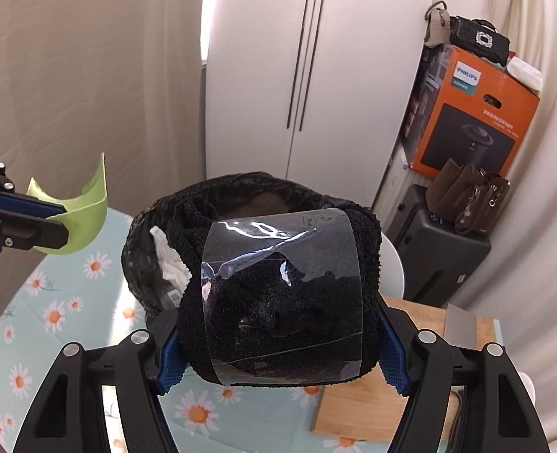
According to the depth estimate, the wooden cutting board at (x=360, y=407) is 27.5 cm from the camera.
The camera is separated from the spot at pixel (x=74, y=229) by 11.8 cm.
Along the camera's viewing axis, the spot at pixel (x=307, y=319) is 7.0 cm out.
